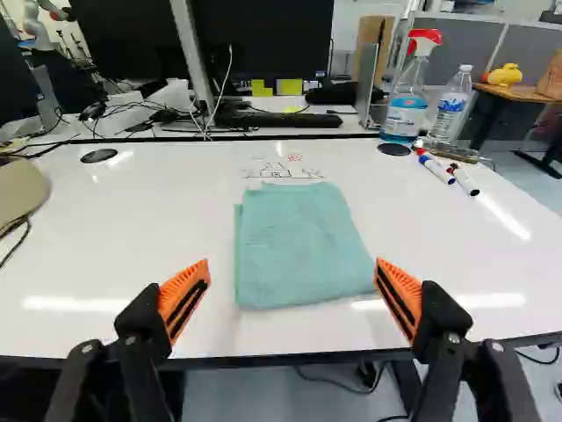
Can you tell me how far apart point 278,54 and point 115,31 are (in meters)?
0.438

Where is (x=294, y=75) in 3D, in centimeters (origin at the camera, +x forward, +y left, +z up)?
(70.5, -1.9, 48.6)

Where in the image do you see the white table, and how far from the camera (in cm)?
[115, 254], 29.9 cm

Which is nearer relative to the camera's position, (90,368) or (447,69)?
(90,368)

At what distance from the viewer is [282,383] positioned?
0.788 metres

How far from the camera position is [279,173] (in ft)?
1.634

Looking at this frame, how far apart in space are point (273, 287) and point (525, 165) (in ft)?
10.480

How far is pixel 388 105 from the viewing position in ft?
1.994

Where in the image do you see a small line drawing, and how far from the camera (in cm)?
(283, 170), 50.8 cm

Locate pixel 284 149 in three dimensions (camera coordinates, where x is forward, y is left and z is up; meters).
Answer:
(0.607, 0.012, 0.200)

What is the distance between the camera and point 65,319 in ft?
0.727

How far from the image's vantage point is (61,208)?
15.06 inches

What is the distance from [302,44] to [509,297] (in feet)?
2.590

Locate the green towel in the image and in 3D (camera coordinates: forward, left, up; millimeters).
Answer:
(299, 245), at (305, -14, -39)

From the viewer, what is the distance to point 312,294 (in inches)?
9.67

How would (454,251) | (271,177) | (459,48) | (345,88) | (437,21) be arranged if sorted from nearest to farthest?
(454,251) < (271,177) < (345,88) < (437,21) < (459,48)

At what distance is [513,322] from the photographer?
22.6cm

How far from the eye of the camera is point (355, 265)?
28.0 cm

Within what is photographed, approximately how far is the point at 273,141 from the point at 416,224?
1.570 ft

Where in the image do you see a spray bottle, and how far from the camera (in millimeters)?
[409, 91], 567 millimeters

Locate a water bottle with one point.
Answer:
[450, 104]

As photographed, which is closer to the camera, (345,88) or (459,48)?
(345,88)
